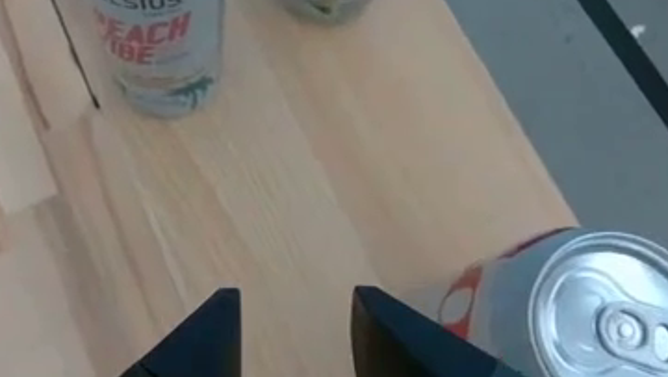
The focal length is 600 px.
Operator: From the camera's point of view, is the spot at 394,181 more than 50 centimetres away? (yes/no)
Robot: No
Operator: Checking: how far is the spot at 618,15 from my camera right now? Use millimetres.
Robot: 1650 millimetres
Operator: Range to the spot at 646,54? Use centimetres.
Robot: 162.5 centimetres
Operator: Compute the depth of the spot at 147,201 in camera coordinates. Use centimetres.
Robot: 28.3 centimetres
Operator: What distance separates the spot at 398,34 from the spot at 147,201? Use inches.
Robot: 6.4 inches
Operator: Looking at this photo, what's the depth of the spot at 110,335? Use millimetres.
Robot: 396 millimetres
